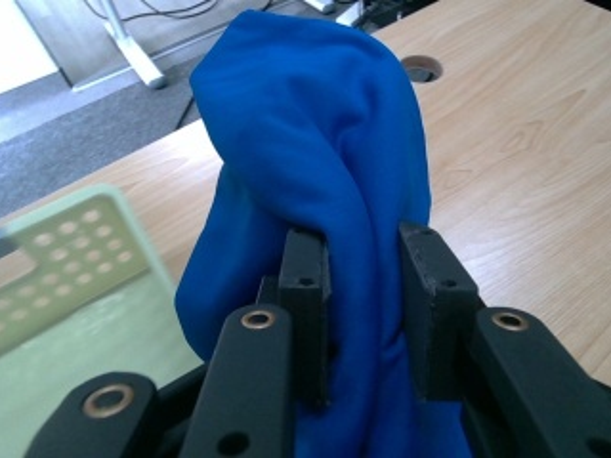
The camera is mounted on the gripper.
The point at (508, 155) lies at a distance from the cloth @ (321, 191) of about 322 mm.
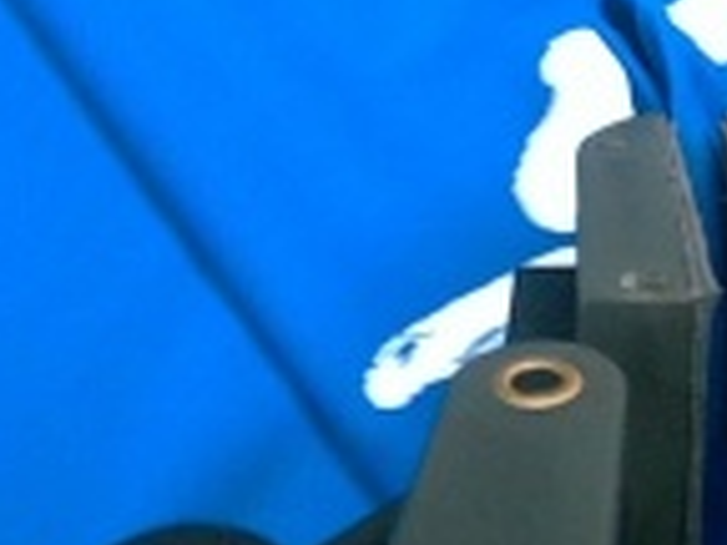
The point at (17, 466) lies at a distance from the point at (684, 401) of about 80 mm.
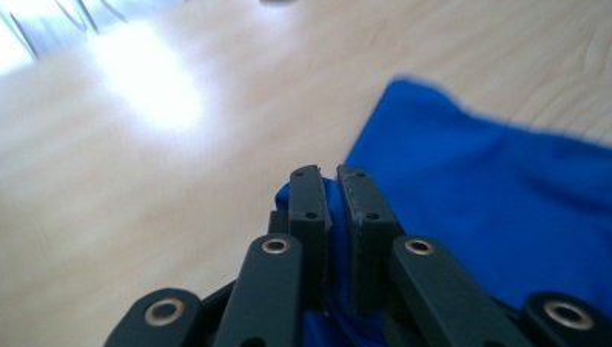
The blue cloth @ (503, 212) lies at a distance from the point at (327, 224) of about 148 mm.
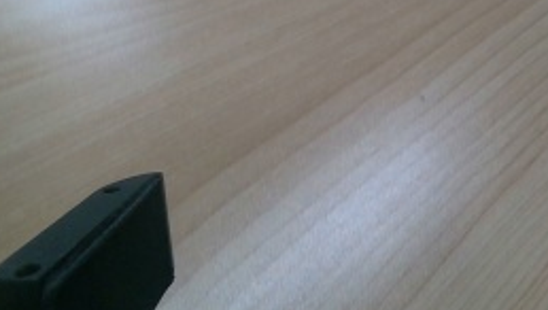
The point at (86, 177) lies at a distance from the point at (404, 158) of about 112 mm.
